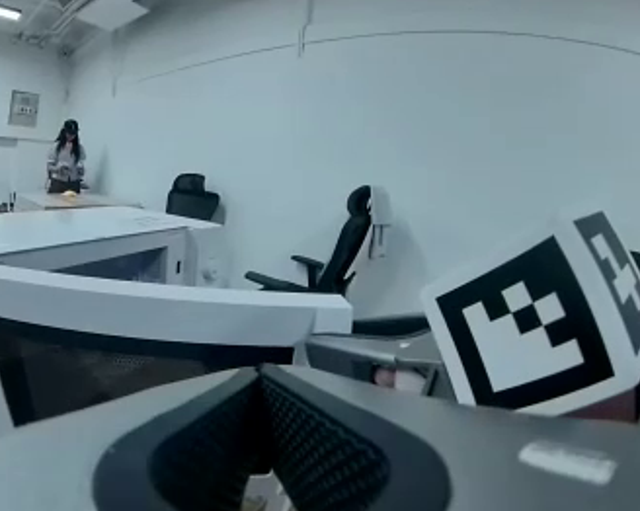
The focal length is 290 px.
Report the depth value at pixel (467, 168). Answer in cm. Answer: roughly 159.9 cm
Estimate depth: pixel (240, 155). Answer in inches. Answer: roughly 84.7 in
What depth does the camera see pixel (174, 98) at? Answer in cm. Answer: roughly 235.4 cm
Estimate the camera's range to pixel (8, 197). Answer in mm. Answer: roughly 2933 mm
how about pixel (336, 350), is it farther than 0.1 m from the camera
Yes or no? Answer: yes
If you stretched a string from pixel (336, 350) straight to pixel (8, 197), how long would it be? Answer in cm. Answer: roughly 558.6 cm
